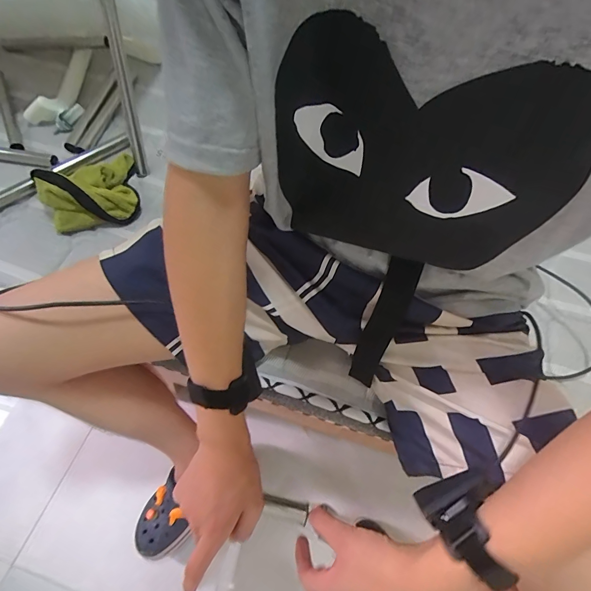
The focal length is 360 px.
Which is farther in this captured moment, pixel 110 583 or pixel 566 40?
pixel 110 583

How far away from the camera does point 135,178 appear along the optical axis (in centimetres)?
62.4

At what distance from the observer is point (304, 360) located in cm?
50.0

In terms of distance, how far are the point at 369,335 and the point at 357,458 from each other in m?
0.522

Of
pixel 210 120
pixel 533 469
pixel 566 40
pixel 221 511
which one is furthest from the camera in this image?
pixel 221 511

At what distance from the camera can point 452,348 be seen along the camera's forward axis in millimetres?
390

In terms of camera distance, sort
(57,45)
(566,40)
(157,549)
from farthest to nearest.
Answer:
(57,45)
(157,549)
(566,40)

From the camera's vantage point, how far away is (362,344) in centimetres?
41.8

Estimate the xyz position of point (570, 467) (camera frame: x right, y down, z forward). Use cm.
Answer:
(19.9, 12.5, 26.0)

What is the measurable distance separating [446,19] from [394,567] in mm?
386

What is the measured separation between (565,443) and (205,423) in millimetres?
310

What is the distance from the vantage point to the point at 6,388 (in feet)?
1.402

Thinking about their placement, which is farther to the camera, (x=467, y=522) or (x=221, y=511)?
(x=221, y=511)

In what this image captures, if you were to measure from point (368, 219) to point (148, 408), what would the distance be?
39.5 centimetres

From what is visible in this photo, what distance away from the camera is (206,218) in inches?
11.55

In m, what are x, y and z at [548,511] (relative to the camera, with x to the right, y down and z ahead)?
(0.179, 0.153, 0.255)

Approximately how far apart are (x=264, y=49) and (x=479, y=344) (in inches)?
13.37

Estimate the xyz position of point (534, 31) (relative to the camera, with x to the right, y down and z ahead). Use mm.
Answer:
(119, -132, 179)

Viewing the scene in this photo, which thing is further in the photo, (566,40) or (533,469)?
(533,469)

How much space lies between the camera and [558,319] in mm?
549

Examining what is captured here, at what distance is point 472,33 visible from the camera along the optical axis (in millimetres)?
193

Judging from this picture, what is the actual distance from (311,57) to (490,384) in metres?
0.351

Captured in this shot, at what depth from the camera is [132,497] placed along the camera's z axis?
724 millimetres
